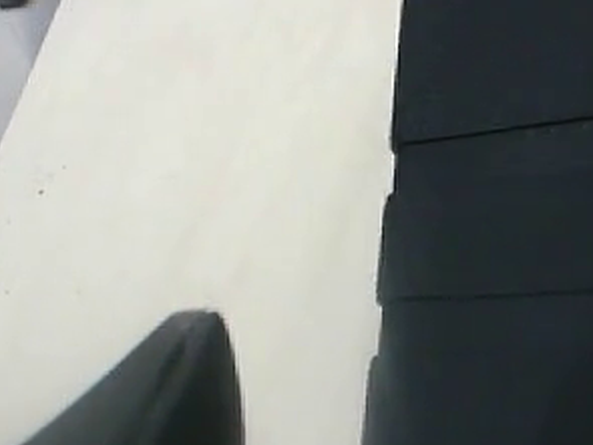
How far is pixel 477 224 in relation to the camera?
8.51 inches

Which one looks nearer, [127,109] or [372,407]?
[372,407]

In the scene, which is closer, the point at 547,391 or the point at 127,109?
the point at 547,391

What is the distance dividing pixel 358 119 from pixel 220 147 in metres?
0.065

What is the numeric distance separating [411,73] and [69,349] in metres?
0.212

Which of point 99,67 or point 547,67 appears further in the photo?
point 99,67

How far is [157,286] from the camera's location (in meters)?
0.377

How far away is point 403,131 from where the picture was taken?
23.8 cm

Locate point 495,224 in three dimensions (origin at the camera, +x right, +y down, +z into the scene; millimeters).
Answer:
(43, 1, 213)

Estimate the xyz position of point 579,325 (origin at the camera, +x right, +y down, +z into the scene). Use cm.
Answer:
(5.6, 2.1, 19.4)

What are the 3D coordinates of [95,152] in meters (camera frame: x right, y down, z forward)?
(-0.083, -0.030, 0.424)

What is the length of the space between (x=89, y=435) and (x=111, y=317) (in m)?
0.303

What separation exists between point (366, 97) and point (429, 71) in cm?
9.8

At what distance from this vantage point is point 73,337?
400mm

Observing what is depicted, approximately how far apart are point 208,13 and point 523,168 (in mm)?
221

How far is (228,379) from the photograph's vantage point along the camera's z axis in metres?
0.120

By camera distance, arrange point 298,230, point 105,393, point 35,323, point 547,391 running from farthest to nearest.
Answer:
point 35,323 > point 298,230 > point 547,391 > point 105,393

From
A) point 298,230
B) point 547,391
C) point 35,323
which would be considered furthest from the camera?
point 35,323

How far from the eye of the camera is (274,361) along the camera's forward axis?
1.085ft

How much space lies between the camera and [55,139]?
445 millimetres

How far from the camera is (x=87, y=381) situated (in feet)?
1.270

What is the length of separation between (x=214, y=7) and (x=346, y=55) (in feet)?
0.263

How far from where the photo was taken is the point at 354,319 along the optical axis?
0.314 m
